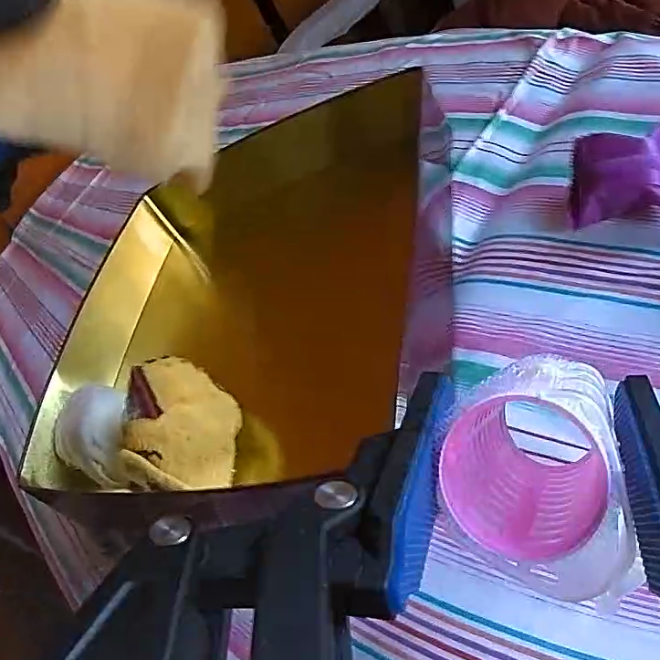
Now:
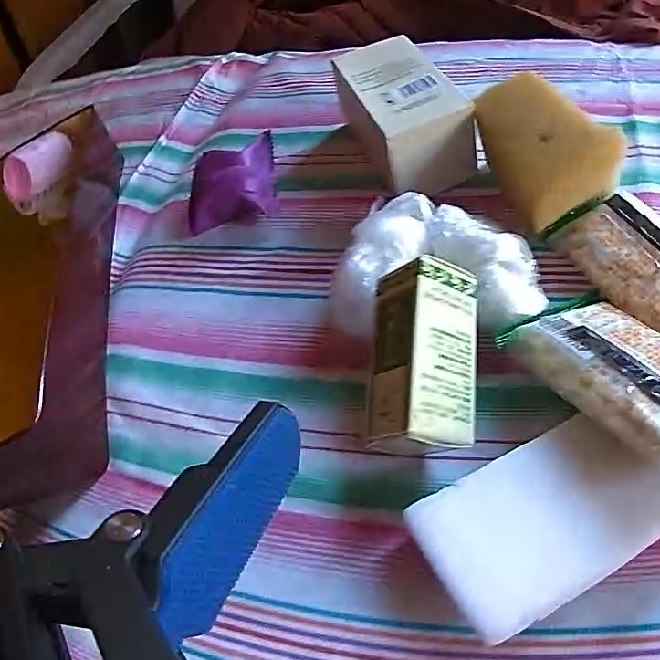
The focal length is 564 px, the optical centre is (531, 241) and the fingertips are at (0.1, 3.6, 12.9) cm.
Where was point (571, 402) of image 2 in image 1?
out of view
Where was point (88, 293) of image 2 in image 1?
[432, 281]
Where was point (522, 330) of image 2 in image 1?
out of view
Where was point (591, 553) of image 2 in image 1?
out of view
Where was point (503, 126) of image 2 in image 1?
out of view
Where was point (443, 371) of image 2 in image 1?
out of view
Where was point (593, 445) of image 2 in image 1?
out of view
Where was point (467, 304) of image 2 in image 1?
out of view
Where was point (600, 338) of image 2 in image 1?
out of view
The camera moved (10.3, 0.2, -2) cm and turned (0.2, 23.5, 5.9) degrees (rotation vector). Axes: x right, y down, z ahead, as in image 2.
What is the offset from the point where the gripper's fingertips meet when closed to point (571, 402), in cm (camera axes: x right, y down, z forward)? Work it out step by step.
Match in image 1: out of view, so can't triangulate
Depth by eye ≈ 20.1 cm
Right of the camera ≈ 1.5 cm
Down from the camera ≈ 5.9 cm
Offset = (right, down, depth) − fingertips = (1.5, 5.9, 20.1) − (0.1, 3.6, 12.9) = (1.4, 2.3, 7.2) cm
Between the fingers? no
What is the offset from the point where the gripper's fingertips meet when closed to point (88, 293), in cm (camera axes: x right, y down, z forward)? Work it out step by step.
Match in image 1: (432, 281)
Lens distortion: too large to triangulate
Depth by eye ≈ 23.4 cm
Right of the camera ≈ -24.0 cm
Down from the camera ≈ 2.8 cm
Offset = (right, down, depth) − fingertips = (-24.0, 2.8, 23.4) − (0.1, 3.6, 12.9) = (-24.1, -0.8, 10.5) cm
Between the fingers? no
